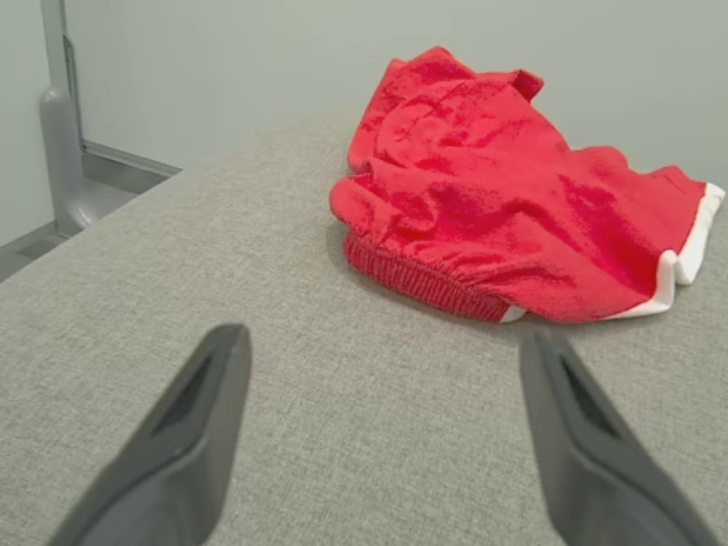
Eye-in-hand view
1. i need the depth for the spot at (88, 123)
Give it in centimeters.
109.4
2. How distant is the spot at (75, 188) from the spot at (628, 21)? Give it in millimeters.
684
